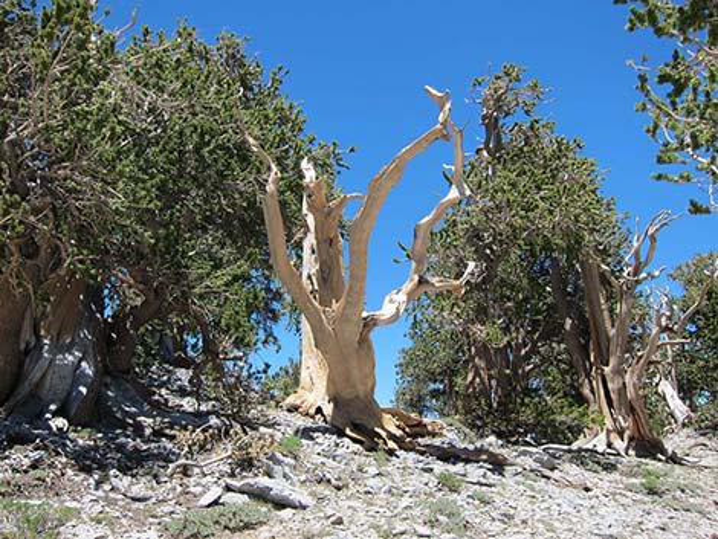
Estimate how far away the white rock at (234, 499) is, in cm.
748.4
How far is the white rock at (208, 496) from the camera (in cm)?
741.8
